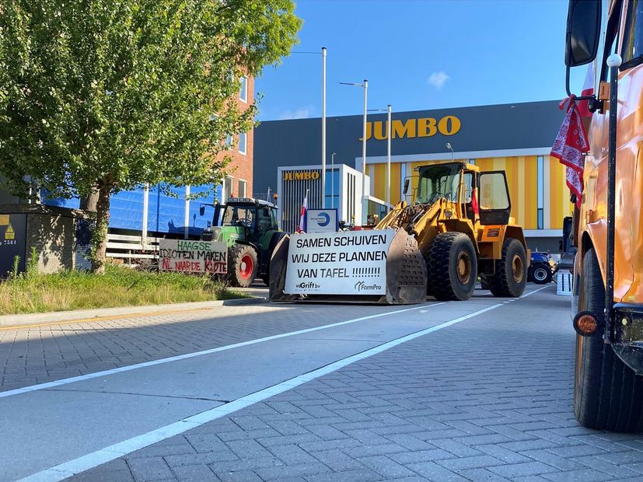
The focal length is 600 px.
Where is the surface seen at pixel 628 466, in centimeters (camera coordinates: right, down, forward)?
(149, 110, 285)

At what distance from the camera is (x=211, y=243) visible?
54.1ft

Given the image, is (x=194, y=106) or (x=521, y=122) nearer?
(x=194, y=106)

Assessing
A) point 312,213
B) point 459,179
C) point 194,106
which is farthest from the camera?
point 312,213

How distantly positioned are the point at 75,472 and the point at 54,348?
4333 millimetres

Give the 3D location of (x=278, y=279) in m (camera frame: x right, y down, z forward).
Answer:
(-0.94, 0.86, 13.48)

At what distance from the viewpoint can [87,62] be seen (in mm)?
11094

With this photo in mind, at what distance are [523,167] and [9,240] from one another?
36816mm

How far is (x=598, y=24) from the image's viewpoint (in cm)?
361

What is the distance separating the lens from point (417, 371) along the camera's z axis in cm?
533

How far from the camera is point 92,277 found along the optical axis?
1220cm

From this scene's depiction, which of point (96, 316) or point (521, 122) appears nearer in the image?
point (96, 316)

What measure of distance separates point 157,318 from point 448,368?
6.23m

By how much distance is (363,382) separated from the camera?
485 centimetres

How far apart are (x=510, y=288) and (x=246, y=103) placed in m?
18.3

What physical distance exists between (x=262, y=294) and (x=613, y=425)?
13219 mm

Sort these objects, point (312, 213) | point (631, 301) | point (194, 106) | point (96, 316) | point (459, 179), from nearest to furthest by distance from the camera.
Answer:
point (631, 301), point (96, 316), point (194, 106), point (459, 179), point (312, 213)

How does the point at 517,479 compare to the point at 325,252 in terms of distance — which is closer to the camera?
the point at 517,479

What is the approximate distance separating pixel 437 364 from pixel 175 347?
2958mm

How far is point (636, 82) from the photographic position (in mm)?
2665

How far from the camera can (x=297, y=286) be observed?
43.8ft

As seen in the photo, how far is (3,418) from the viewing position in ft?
12.8

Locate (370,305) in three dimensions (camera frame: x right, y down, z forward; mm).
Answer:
(1041, 1357, 12720)
